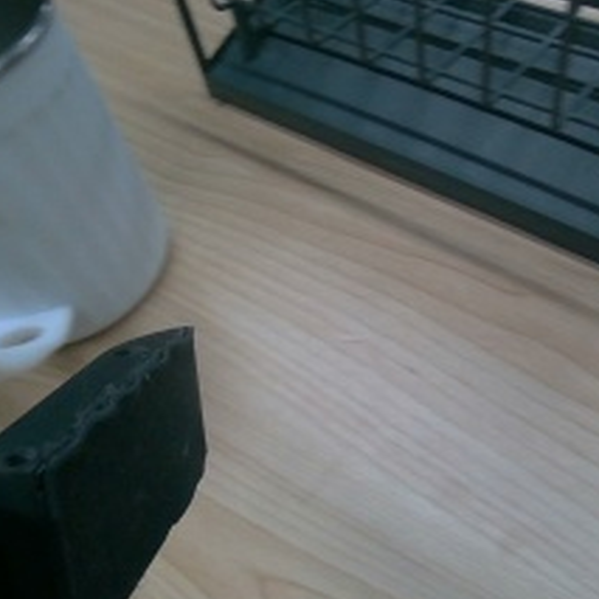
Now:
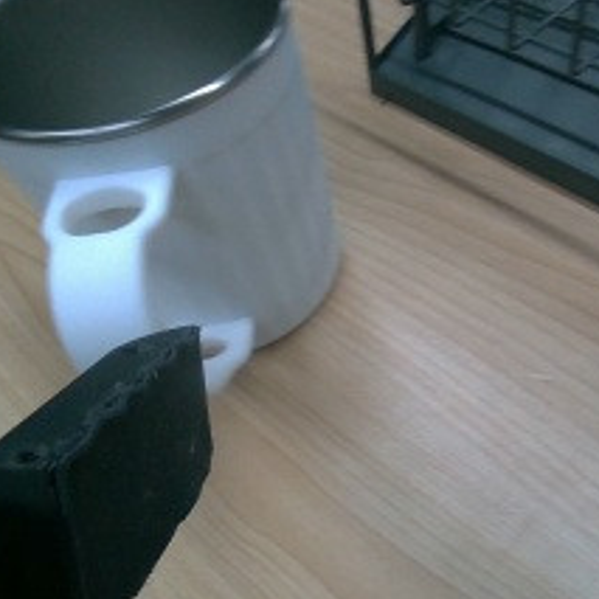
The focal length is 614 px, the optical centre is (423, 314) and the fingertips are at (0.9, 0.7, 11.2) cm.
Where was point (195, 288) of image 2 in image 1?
out of view
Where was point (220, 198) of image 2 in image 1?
[0, 190]
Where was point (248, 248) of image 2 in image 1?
[46, 238]
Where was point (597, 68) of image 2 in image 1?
[388, 55]
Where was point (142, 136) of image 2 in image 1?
out of view
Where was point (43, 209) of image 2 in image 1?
out of view
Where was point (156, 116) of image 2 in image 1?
out of view
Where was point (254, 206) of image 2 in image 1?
[43, 197]
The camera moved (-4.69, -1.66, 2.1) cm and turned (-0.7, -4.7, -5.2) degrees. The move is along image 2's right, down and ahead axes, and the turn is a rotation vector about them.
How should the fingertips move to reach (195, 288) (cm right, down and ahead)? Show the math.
In image 1: out of view, so can't triangulate
Depth ≈ 16.8 cm
Right of the camera = (x − centre x) × depth ÷ focal length = (195 − 423) × 16.8 ÷ 614 = -6.2 cm
Down from the camera = (y − centre y) × depth ÷ focal length = (288 − 314) × 16.8 ÷ 614 = -0.7 cm
Offset = (right, down, depth) − fingertips = (-6.2, -0.7, 16.8) − (0.9, 0.7, 11.2) = (-7.1, -1.4, 5.6) cm
Between the fingers? no
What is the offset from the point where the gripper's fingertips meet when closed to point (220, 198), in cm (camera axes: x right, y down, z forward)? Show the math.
In image 1: (0, 190)
Lens distortion: small
Without the rotation = (0, 190) rotated by (0.7, 4.7, 5.2) degrees = (82, 155)
Shift in x = 82 − 220 = -138 px
Pixels from centre = 82 − 423 = -341 px
Depth = (focal length × move right − pixels from centre × move ahead) ÷ shift = (614 × (-4.69) − (-341) × 2.1) ÷ (-138) = (-2879.66 − (-716.1)) ÷ (-138) = -2163.56 ÷ (-138) = 15.7 cm
Right of the camera = (x − centre x) × depth ÷ focal length = (220 − 423) × 15.7 ÷ 614 = -5.2 cm
Down from the camera = (y − centre y) × depth ÷ focal length = (198 − 314) × 15.7 ÷ 614 = -3.0 cm
Offset = (right, down, depth) − fingertips = (-5.2, -3.0, 15.7) − (0.9, 0.7, 11.2) = (-6.1, -3.7, 4.5) cm
Between the fingers? no
